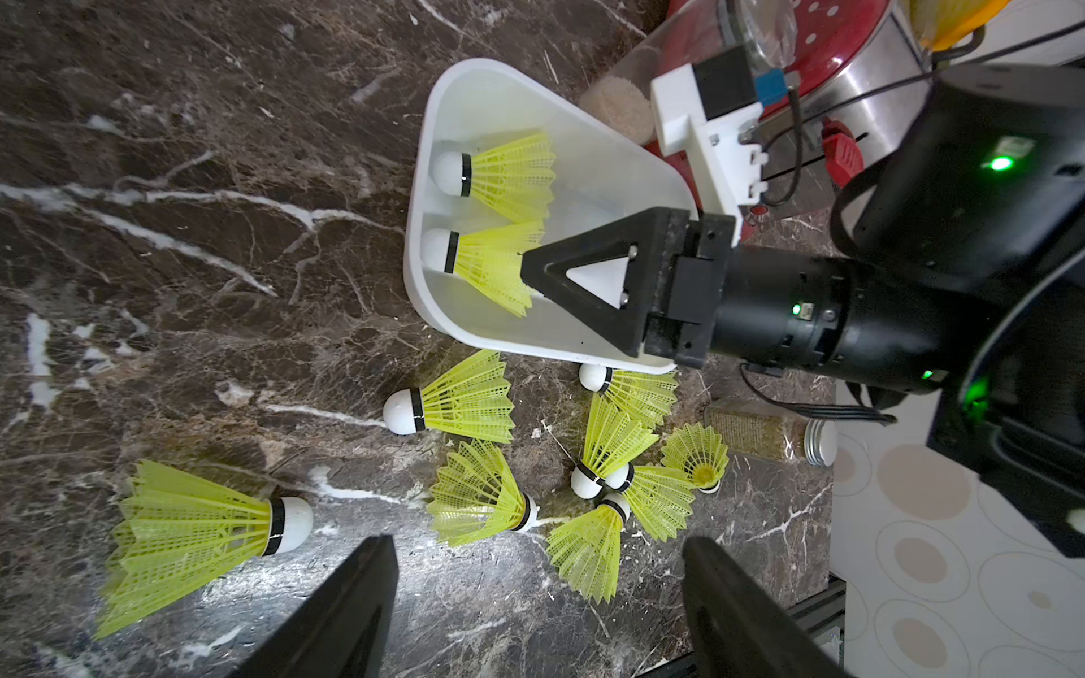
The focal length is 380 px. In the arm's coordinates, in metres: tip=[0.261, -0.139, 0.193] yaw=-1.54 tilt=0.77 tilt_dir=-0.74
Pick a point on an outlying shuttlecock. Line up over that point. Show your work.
Outlying shuttlecock: at (506, 175)
Going straight down, the gripper lands at: (380, 434)
Gap right in the picture ≈ 0.066 m
Gap up in the picture ≈ 0.161 m
Picture right, in the arm's axes = (cos(yaw), sin(yaw)) = (cos(-1.54), sin(-1.54)) = (0.031, -1.000)
Picture up, in the arm's axes = (-sin(yaw), cos(yaw)) = (1.000, 0.031)
Move = gap right * picture right + gap up * picture up = 0.066 * (0.031, -1.000) + 0.161 * (1.000, 0.031) = (0.163, -0.061) m
New position = tip + move = (0.261, -0.139) + (0.163, -0.061) = (0.424, -0.200) m
Length of the move = sqrt(0.163^2 + (-0.061)^2) = 0.174 m
Lined up to begin with (within 0.02 m)? 0.174 >= 0.02, so no
